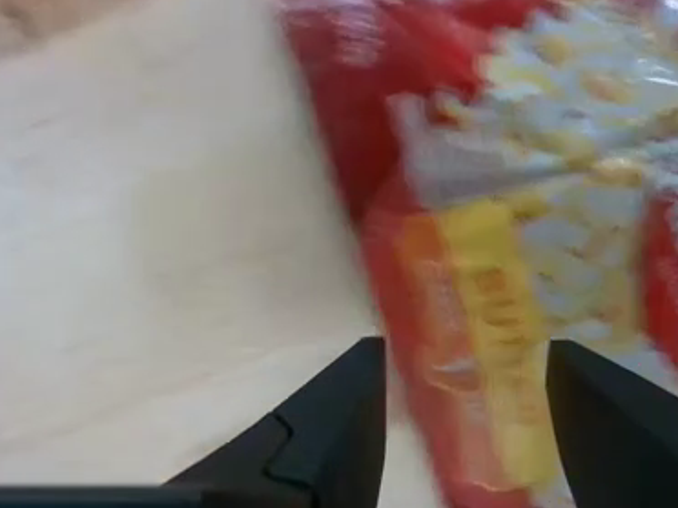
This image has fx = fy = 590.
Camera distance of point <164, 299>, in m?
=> 0.138 m
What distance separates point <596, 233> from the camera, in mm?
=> 108 mm
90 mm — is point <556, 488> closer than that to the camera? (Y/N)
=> N
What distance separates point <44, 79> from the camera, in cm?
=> 12.3 cm
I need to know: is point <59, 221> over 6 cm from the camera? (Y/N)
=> Y
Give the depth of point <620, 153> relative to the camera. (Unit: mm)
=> 104 mm
